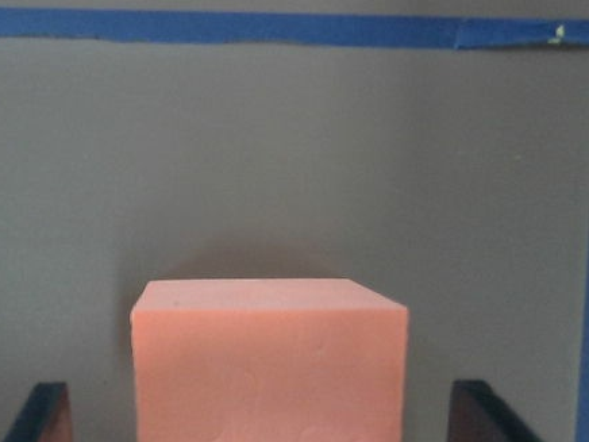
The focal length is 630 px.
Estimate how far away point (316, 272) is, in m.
0.197
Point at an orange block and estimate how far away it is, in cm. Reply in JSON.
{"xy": [269, 380], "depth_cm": 13.8}
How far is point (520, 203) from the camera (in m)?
0.196
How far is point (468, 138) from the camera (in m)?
0.195
